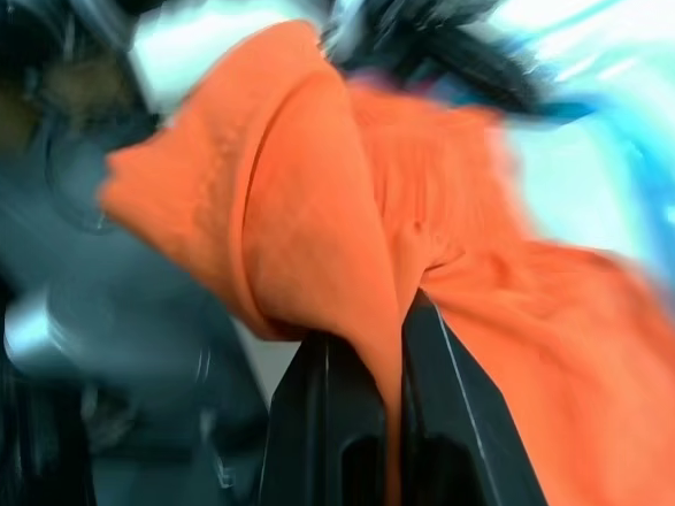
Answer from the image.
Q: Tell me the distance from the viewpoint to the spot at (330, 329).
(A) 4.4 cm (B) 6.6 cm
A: (B) 6.6 cm
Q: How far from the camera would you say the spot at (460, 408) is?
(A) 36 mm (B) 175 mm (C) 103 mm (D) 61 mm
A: (D) 61 mm
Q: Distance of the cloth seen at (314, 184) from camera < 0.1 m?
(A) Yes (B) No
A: (A) Yes
